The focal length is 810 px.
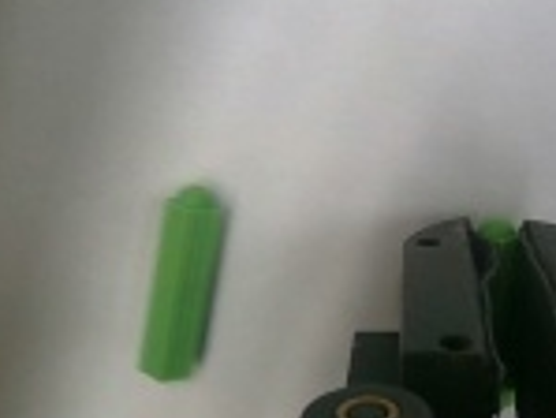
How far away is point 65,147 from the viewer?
0.362 feet

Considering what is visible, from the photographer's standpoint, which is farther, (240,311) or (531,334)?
(240,311)

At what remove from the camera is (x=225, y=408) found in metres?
0.118

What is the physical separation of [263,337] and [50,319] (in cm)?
2.9

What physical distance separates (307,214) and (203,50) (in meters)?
0.024

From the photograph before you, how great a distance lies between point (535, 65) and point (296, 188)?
35 millimetres

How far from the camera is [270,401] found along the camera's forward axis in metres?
0.117

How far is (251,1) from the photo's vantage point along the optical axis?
10.4 centimetres

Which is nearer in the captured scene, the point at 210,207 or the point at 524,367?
the point at 524,367

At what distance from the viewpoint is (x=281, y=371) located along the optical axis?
0.378 feet

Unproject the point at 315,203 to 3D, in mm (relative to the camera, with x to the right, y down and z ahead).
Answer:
(5, -1, 109)

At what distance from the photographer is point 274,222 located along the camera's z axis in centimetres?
11.0

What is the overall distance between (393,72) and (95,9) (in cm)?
3.7

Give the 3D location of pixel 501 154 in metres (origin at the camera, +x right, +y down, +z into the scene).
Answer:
(0.030, -0.007, 0.105)

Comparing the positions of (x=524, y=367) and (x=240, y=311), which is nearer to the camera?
(x=524, y=367)

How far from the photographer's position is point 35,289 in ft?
0.380

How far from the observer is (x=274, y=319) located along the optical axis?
0.373 feet

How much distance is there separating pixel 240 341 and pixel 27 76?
4.3 centimetres

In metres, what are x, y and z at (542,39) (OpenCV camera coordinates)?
(0.034, -0.022, 0.101)

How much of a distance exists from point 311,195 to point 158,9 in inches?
1.16

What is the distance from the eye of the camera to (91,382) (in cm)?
11.8
